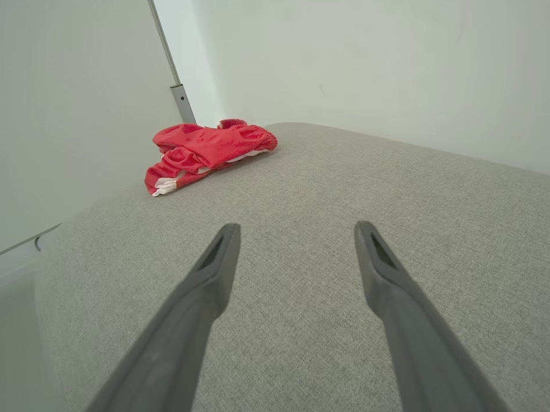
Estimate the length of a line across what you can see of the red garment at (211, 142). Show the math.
Real size ≈ 16.1 cm
Endpoints: (149, 168), (253, 125)
Size in pixels = sqrt((253 - 149)^2 + (168 - 125)^2) = 113 px
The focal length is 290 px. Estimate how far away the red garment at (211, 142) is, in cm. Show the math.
Depth = focal length * real size / size in pixels = 290 * 16.1 / 113 = 41.3 cm
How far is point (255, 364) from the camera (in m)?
0.182
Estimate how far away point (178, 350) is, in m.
0.062
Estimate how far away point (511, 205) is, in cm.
25.9
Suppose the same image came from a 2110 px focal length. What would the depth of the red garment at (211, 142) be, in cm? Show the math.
Depth = focal length * real size / size in pixels = 2110 * 16.1 / 113 = 300.6 cm
